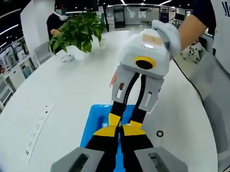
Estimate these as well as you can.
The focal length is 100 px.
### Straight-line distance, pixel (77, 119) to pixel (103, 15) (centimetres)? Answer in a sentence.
It's about 178.2 centimetres.

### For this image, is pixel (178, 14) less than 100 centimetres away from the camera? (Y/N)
N

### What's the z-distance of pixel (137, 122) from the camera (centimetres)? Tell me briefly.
Estimated at 14.5 centimetres.

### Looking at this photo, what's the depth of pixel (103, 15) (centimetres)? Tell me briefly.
Roughly 138.5 centimetres.

